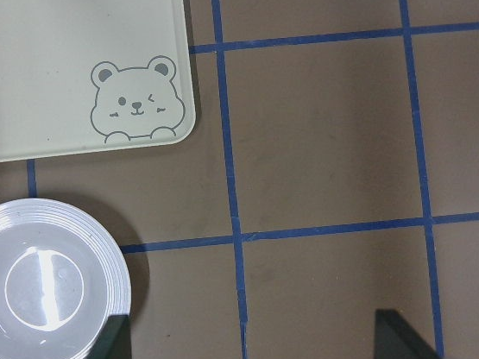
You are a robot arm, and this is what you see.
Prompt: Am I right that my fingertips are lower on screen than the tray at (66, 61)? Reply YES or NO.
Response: YES.

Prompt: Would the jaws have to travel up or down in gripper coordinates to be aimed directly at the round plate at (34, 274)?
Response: Shift down.

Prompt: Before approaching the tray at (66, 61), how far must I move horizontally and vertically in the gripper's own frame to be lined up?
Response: It's 203 mm to the left and 161 mm up.

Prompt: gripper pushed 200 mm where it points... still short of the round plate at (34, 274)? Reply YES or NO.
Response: YES.

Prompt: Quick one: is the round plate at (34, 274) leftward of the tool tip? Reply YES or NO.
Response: YES.

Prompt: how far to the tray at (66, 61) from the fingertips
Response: 438 mm away.

